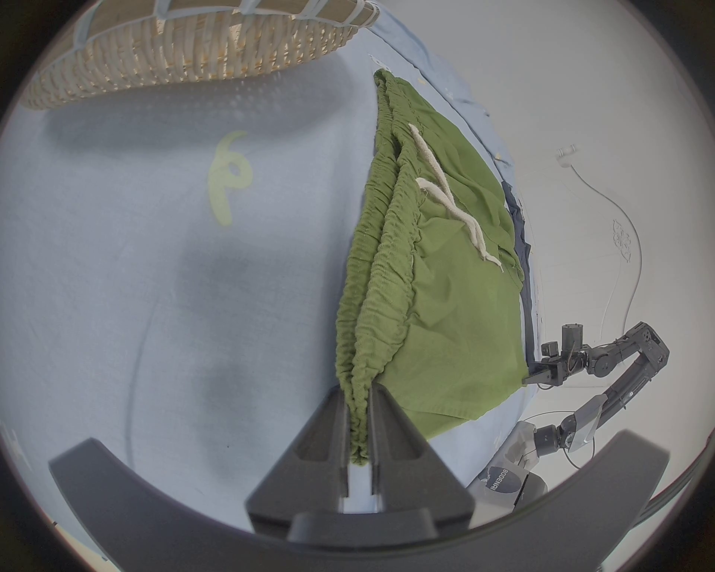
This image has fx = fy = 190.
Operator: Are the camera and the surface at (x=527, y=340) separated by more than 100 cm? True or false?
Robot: false
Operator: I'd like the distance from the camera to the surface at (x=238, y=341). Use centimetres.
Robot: 7.1 cm
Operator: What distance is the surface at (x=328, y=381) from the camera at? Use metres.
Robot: 0.093 m
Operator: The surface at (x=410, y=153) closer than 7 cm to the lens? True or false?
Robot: false
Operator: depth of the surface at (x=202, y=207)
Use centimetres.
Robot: 6.7 cm
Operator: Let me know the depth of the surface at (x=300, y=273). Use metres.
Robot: 0.092 m
